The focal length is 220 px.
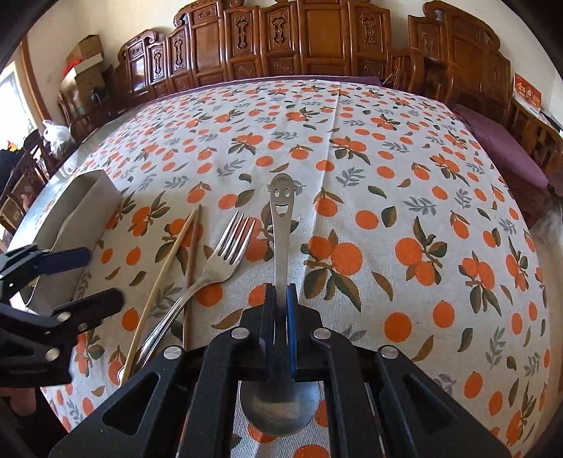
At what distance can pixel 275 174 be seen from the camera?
0.225 metres

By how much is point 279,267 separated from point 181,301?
8.6 centimetres

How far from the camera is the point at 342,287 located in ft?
0.476

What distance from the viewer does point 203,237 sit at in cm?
18.5

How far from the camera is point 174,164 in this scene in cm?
27.1

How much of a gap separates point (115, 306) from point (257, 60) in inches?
51.91

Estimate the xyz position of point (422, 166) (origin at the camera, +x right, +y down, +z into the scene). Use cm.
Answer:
(17.5, -8.8, 21.5)

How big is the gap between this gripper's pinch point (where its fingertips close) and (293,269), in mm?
33

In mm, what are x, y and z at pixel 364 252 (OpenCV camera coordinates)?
(65, 11, 159)

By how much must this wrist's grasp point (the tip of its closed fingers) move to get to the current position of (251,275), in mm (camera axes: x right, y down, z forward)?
(-23, -8, 29)

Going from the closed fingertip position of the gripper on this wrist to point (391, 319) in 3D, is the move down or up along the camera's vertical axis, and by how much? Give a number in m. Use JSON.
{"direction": "down", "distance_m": 0.019}

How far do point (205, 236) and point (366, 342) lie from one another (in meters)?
0.154

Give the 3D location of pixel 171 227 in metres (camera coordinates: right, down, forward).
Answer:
(-0.109, -0.011, 0.198)

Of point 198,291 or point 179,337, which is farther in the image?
point 198,291

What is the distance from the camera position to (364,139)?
25.5 centimetres

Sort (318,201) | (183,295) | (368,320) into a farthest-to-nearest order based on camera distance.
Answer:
(318,201) → (183,295) → (368,320)

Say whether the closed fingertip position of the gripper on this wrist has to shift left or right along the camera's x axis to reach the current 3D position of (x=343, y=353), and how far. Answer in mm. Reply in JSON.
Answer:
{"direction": "right", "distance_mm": 21}

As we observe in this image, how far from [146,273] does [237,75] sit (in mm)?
1301

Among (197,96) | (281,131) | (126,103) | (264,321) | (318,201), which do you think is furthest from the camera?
(126,103)

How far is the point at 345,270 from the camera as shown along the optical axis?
0.501ft

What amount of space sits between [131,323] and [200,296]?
0.235ft

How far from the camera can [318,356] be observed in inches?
2.73

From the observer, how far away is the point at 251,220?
0.623 ft

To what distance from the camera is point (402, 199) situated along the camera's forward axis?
0.612 feet

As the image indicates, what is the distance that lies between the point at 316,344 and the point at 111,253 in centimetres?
23.6

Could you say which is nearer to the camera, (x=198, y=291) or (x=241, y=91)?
(x=198, y=291)

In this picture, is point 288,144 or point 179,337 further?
point 288,144
